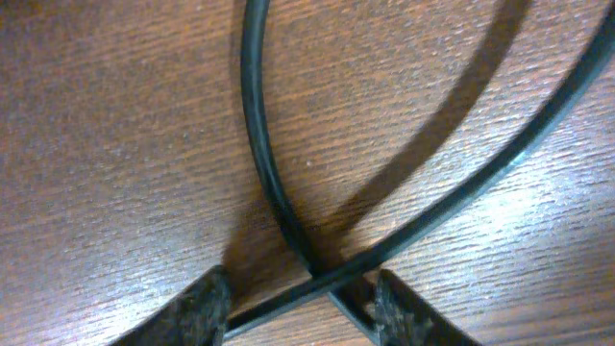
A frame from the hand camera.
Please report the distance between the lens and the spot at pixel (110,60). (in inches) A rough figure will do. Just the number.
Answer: 3
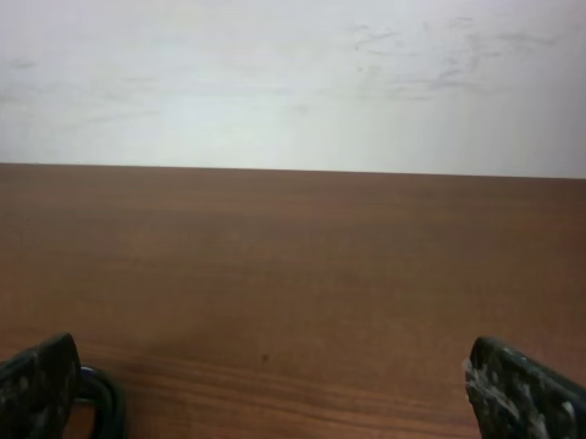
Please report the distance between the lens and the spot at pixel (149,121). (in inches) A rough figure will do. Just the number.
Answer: 25
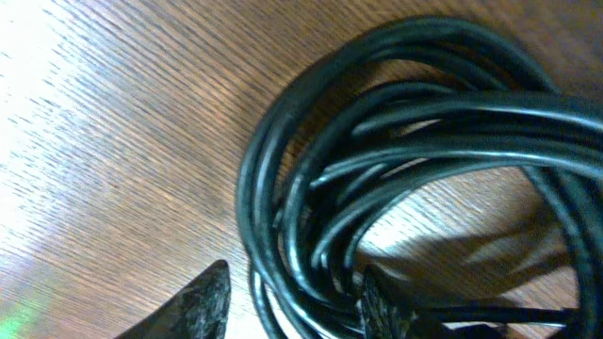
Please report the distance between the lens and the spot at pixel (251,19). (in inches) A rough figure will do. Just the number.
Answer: 3
